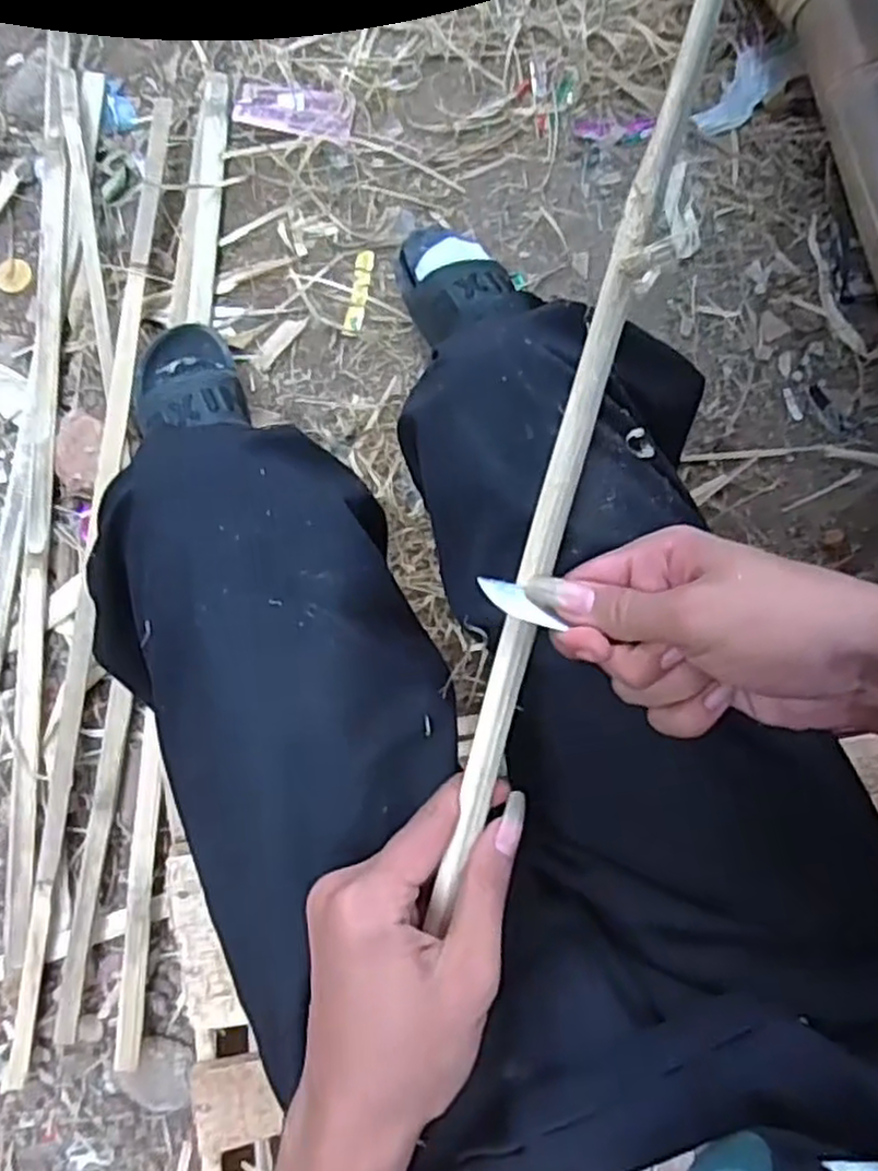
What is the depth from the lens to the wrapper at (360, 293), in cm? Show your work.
Edges: (368, 250), (350, 336)
True size across the view ≈ 9.3 cm
Size in pixels = √((368 − 350)² + (336 − 250)²) = 88 px
Focal length ≈ 790 px
Depth = focal length × true size / size in pixels = 790 × 9.3 / 88 = 83.5 cm
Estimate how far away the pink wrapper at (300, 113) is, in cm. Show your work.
Edges: (235, 100), (352, 120)
True size across the view ≈ 12.6 cm
Size in pixels = √((352 − 235)² + (120 − 100)²) = 119 px
Depth = focal length × true size / size in pixels = 790 × 12.6 / 119 = 83.6 cm
